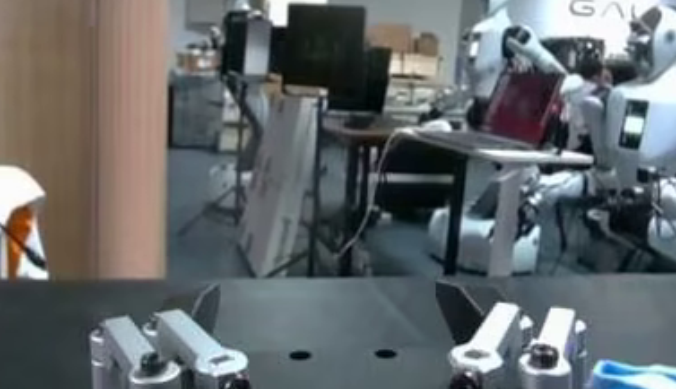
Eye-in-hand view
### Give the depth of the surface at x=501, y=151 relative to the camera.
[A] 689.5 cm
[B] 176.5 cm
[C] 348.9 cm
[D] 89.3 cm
[B] 176.5 cm

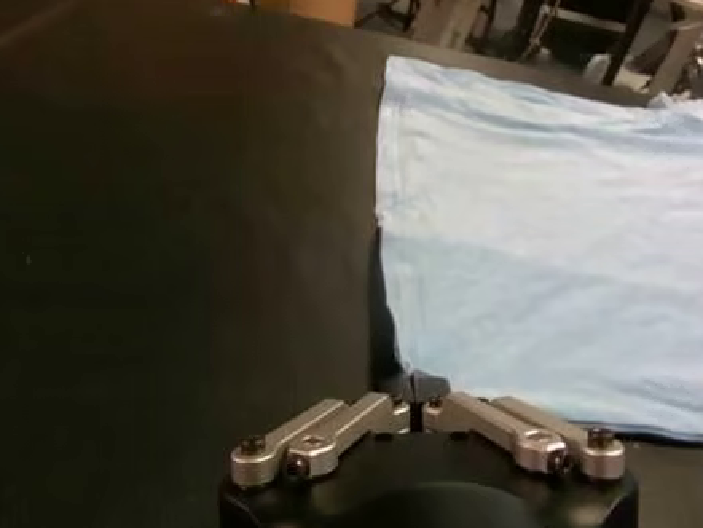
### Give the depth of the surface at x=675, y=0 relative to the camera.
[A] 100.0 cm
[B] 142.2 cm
[B] 142.2 cm

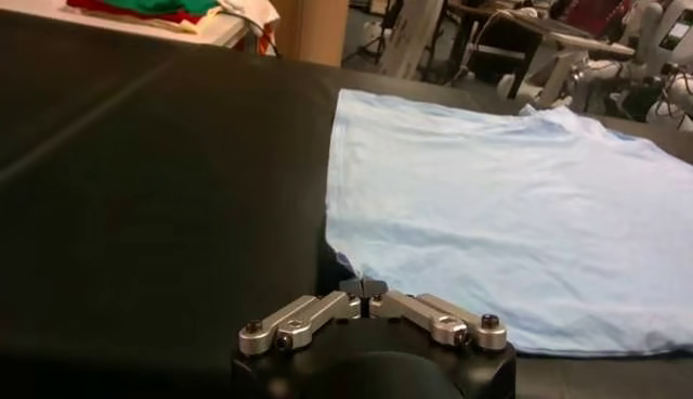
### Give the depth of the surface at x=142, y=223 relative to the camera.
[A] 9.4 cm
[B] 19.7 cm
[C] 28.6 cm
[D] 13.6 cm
[C] 28.6 cm

